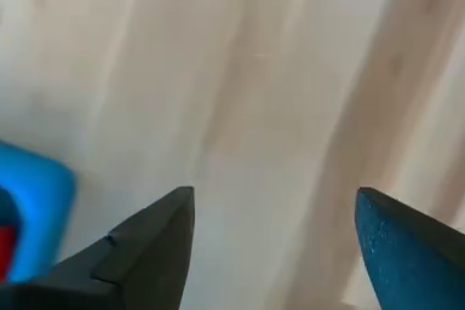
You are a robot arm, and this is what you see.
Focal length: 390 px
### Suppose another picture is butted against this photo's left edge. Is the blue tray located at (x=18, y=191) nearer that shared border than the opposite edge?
yes

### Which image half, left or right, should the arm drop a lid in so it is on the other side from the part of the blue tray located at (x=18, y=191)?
right

